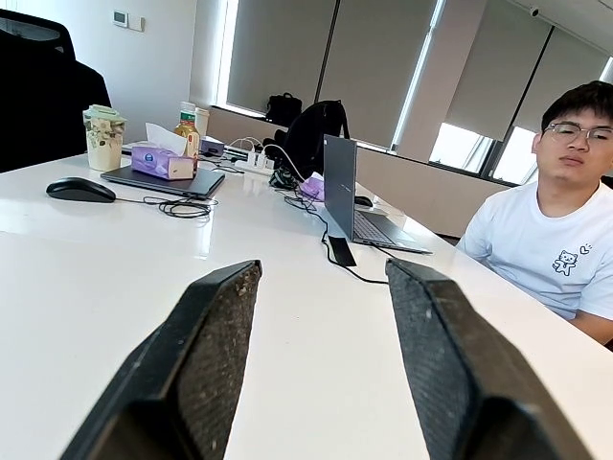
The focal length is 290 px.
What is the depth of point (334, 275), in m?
0.525
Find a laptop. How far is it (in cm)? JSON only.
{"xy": [341, 206], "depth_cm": 77.3}
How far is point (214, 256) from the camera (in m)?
0.477
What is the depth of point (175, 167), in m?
0.761
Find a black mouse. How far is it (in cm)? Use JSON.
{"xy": [75, 189], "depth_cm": 53.7}
